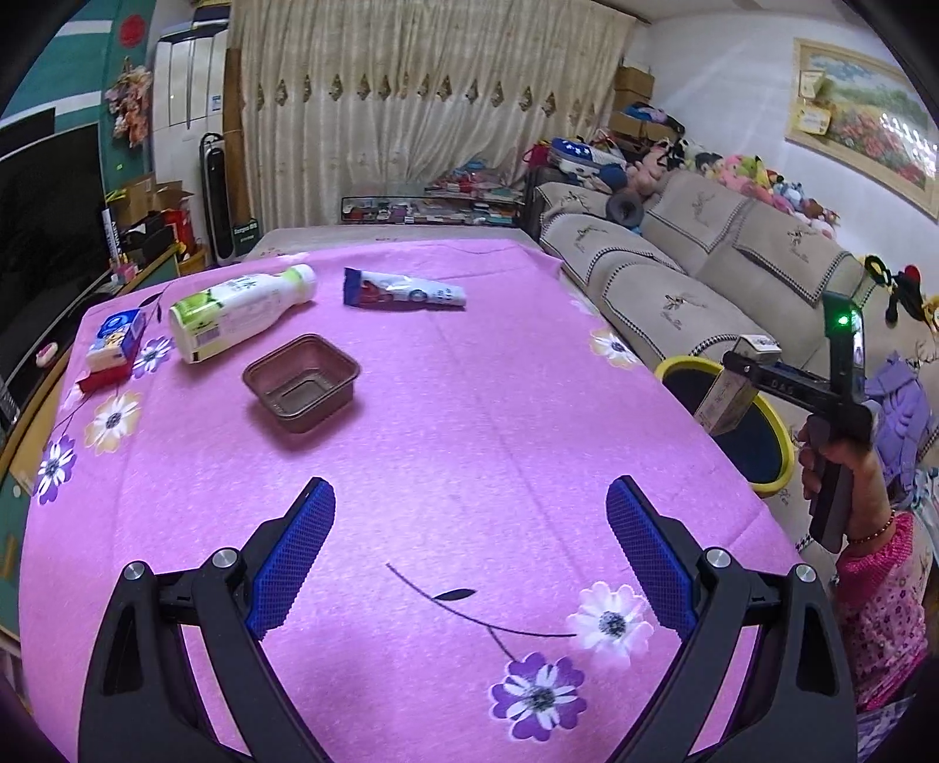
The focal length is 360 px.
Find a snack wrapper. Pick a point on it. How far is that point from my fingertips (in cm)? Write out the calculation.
Where the fingertips would meet: at (465, 481), depth ≈ 13.1 cm
Snack wrapper: at (405, 291), depth ≈ 33.6 cm
Forward = object depth - fingertip depth = 33.6 - 13.1 = 20.5 cm
Right of the fingertips ≈ -5.8 cm
Down from the fingertips ≈ -12.6 cm
Distance = sqrt(forward^2 + right^2 + down^2) = sqrt(20.5^2 + (-5.8)^2 + (-12.6)^2) = 24.8 cm
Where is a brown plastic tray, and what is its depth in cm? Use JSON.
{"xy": [302, 382], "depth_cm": 25.2}
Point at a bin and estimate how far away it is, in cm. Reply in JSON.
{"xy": [686, 366], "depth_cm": 43.0}
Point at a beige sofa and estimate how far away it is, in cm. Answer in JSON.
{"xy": [704, 258], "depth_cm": 143.6}
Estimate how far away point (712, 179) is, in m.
1.444
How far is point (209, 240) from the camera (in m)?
1.748
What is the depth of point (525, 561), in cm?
17.5
